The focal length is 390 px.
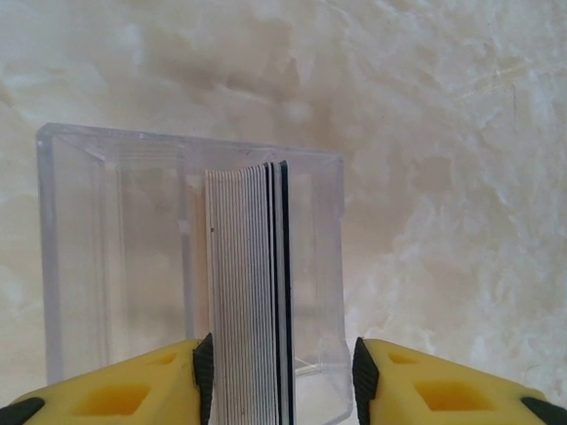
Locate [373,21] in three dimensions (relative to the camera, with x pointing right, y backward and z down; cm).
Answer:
(5.2, -22.0, -11.0)

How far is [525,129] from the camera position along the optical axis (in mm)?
292

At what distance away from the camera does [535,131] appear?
0.979 feet

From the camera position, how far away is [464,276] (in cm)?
25.2

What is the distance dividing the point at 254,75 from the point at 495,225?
7.88 inches

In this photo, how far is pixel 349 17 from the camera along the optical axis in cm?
21.2

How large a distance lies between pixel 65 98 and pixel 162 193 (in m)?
0.050

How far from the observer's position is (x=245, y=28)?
0.181 metres

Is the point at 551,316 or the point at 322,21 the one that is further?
the point at 551,316

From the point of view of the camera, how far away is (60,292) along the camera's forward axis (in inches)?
5.56

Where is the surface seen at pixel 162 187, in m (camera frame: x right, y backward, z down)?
(-0.051, -0.160, -0.010)

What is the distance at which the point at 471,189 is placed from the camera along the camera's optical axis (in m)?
0.259

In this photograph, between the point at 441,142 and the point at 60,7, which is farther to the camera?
the point at 441,142

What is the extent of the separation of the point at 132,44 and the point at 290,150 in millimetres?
83

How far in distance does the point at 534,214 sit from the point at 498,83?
104mm

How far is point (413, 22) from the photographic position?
0.775ft

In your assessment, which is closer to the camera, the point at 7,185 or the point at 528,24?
the point at 7,185

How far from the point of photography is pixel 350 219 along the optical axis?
0.208 meters

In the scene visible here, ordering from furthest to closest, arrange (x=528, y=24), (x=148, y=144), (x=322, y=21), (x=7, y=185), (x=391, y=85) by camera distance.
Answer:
(x=528, y=24)
(x=391, y=85)
(x=322, y=21)
(x=148, y=144)
(x=7, y=185)

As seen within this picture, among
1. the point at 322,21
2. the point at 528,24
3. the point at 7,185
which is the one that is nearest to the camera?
the point at 7,185

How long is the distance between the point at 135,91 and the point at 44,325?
9.6cm

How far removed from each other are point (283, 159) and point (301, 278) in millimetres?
60

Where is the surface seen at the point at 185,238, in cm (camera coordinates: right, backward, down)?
(-4.2, -16.4, 1.1)
